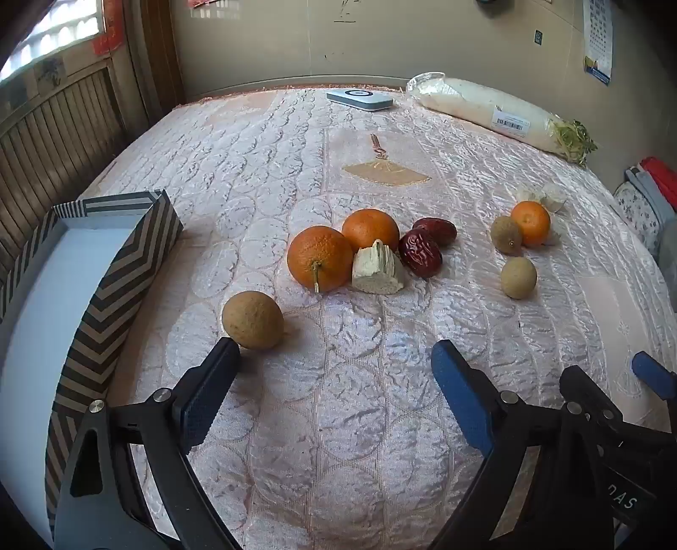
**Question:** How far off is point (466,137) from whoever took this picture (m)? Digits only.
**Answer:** 0.275

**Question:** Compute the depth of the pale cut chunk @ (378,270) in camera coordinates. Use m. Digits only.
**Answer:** 0.115

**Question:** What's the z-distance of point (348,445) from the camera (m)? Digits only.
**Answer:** 0.092

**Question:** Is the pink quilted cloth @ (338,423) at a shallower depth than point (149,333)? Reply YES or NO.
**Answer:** YES

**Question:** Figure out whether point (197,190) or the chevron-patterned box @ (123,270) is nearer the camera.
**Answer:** chevron-patterned box @ (123,270)

